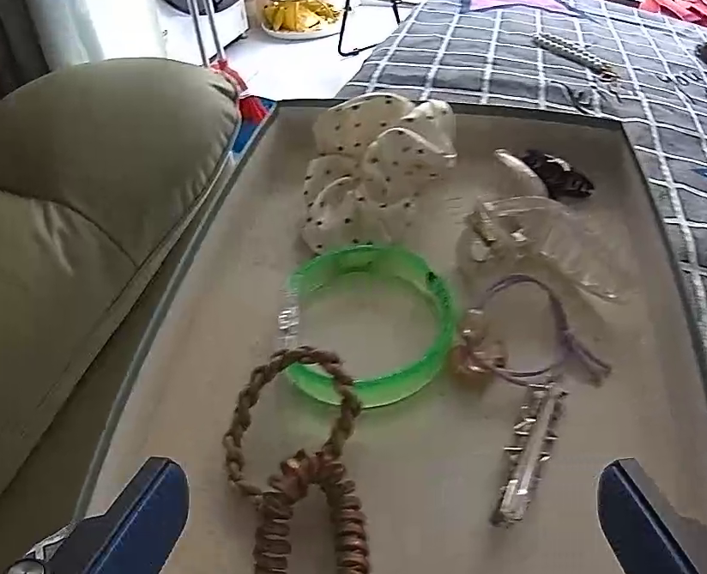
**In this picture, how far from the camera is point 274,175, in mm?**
About 293mm from the camera.

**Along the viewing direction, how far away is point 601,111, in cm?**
Its depth is about 34.9cm.

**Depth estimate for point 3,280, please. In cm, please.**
40.2cm.

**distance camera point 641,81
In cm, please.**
It's roughly 38.9cm from the lens.

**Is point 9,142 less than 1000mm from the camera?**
Yes

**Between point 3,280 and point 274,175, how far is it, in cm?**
roughly 29.8cm

